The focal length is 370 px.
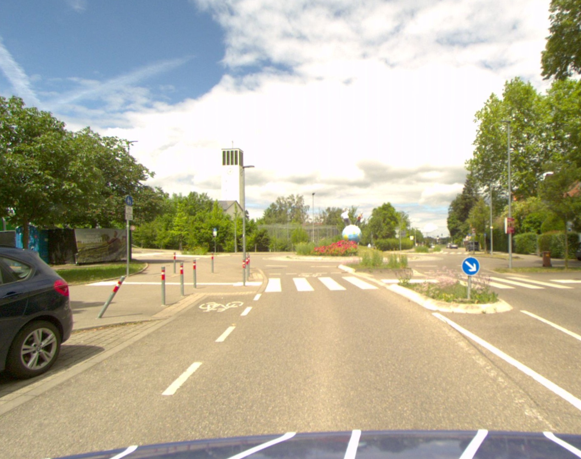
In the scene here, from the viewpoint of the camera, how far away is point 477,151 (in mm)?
53938

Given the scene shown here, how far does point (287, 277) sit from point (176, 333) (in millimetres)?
9653

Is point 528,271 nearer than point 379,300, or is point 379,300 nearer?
point 379,300

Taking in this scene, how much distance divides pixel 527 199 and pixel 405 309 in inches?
1986

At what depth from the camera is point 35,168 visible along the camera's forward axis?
13919mm

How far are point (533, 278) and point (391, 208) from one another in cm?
5401

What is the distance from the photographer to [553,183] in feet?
54.1

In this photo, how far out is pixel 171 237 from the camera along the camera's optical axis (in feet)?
190

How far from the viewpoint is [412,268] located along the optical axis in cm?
1985

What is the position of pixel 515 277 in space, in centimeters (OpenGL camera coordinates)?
(1031, -215, -1536)

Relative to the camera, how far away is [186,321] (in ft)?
27.6

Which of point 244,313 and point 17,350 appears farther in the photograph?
point 244,313

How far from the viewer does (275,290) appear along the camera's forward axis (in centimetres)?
1261

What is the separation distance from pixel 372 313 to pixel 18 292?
239 inches

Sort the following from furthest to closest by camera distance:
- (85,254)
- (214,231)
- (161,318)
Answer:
1. (214,231)
2. (85,254)
3. (161,318)

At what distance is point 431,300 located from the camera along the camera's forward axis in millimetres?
8075

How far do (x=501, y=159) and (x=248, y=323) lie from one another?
5208 centimetres

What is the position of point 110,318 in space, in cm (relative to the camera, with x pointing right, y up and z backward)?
(-374, -194, -886)

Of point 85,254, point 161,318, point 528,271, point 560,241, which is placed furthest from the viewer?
point 560,241

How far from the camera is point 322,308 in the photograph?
355 inches

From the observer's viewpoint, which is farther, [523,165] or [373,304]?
[523,165]

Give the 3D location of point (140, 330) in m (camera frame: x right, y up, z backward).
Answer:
(-2.73, -1.95, -7.72)

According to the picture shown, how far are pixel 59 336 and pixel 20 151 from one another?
458 inches
